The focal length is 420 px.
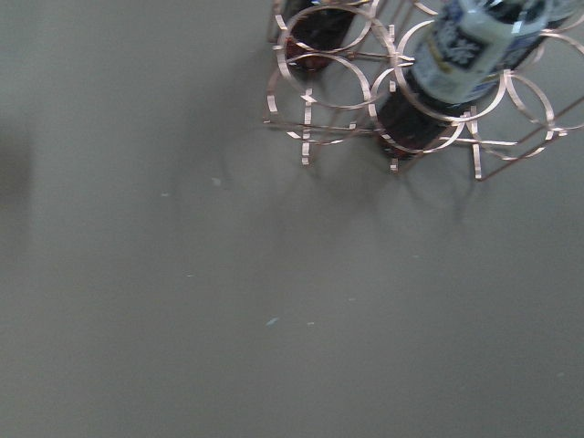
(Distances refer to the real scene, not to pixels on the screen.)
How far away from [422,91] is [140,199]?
250 mm

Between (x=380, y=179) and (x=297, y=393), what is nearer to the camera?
(x=297, y=393)

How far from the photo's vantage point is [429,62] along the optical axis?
0.975 ft

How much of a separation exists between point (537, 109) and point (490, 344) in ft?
0.856

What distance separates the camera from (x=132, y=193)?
0.375 m

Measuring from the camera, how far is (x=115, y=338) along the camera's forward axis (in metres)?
0.345

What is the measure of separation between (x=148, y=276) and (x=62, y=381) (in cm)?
10.3

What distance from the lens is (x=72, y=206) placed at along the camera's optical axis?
1.195 ft

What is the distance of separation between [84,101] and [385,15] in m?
0.321

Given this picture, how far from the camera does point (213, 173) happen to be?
0.390 m

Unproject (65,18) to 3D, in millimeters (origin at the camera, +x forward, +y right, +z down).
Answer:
(404, -217, -194)

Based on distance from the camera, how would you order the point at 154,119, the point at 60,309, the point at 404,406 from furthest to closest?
the point at 154,119 > the point at 404,406 > the point at 60,309

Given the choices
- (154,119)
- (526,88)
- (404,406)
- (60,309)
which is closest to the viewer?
(60,309)

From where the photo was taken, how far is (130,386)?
0.339m

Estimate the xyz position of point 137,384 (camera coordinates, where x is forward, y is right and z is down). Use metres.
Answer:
(0.340, -0.124, 0.131)

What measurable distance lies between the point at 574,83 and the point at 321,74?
0.294 metres

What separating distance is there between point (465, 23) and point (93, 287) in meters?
0.336

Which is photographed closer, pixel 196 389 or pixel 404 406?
pixel 196 389

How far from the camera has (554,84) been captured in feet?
1.554

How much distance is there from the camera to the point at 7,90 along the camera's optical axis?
1.244 feet

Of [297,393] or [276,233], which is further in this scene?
[276,233]

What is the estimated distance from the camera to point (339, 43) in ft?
1.298

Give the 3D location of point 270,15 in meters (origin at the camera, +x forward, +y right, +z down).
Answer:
(0.438, -0.023, -0.213)
